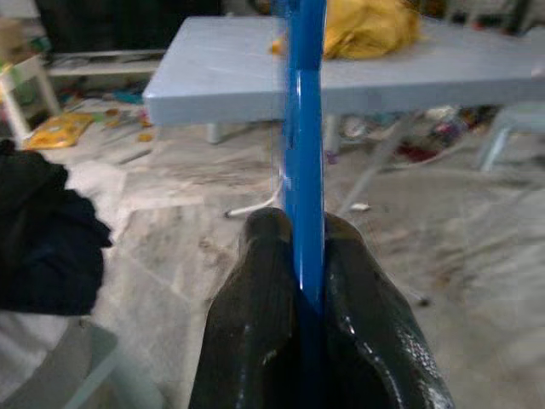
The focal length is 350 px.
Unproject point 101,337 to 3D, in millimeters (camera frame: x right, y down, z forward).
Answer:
(-315, 246, 622)

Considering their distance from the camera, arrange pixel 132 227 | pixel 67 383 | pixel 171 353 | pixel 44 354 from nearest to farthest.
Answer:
pixel 44 354 < pixel 67 383 < pixel 171 353 < pixel 132 227

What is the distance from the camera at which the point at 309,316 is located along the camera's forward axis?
0.066 m

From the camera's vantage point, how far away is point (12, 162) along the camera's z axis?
433mm

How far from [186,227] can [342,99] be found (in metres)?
0.967

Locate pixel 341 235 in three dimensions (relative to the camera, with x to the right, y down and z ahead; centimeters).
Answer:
(1.3, 0.7, 7.3)

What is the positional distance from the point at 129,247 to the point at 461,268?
1136mm

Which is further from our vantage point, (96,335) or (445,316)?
(445,316)

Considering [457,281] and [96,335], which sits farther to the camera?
[457,281]

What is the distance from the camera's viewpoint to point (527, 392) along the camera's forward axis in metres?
0.843

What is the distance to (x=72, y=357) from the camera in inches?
20.44

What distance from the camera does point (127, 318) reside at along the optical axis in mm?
981

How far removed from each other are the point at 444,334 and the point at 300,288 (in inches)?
41.53

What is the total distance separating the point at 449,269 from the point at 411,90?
34.18 inches

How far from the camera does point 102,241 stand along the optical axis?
18.99 inches

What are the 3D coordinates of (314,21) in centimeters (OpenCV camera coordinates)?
(1.0, -4.5, 8.8)

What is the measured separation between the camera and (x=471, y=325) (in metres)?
0.976

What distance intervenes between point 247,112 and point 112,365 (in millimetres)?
505

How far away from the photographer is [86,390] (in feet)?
1.842

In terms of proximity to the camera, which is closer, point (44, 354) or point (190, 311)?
point (44, 354)

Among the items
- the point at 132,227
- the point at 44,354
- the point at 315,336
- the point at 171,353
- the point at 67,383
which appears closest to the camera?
the point at 315,336

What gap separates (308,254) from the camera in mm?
71

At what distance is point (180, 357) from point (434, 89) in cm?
83.2
